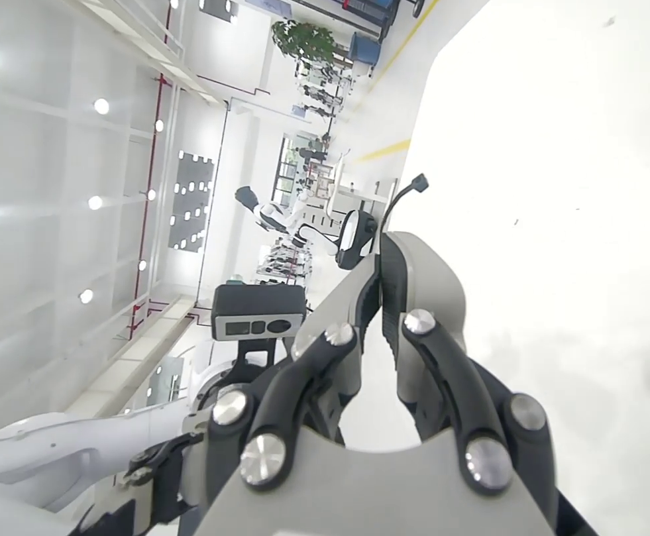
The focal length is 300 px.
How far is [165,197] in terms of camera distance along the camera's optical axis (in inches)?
271.01

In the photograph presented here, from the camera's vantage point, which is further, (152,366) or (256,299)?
(152,366)

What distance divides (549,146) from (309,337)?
0.341 metres

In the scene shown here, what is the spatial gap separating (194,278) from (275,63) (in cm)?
493.6

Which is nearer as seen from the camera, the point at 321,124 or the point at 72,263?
the point at 72,263

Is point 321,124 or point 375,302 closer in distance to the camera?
point 375,302

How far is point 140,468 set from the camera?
0.211m

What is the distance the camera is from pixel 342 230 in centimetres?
319.8

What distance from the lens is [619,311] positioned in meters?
0.187

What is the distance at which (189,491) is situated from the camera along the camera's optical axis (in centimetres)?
20.9

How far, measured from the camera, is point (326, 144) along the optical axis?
6408 mm

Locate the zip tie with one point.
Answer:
(407, 191)

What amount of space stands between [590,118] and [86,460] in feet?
2.590

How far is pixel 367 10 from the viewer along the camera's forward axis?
3.770 metres

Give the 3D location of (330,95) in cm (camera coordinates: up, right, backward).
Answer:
(349.5, 14.9, -581.4)

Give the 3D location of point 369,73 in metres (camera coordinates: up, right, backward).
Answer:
(3.263, 0.764, -4.682)

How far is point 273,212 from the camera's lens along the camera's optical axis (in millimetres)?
2974

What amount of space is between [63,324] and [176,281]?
6.258 feet
